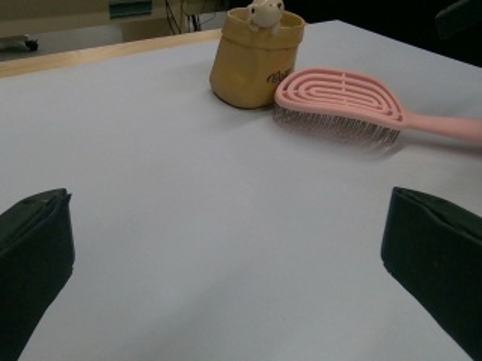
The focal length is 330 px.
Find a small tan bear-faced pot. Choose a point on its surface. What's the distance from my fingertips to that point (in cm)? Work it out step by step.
Where the fingertips would meet: pixel (220, 202), depth ≈ 11.4 cm
Small tan bear-faced pot: pixel (255, 56), depth ≈ 29.1 cm
Ahead = object depth - fingertip depth = 29.1 - 11.4 = 17.7 cm
Right of the fingertips ≈ 4.6 cm
Down from the fingertips ≈ -11.8 cm
Total distance = √(ahead² + right² + down²) = √(17.7² + 4.6² + (-11.8)²) = 21.8 cm
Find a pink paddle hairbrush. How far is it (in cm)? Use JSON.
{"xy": [338, 106], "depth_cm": 27.9}
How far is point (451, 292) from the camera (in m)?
0.074
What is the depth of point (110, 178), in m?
0.233
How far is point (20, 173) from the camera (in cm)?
22.8
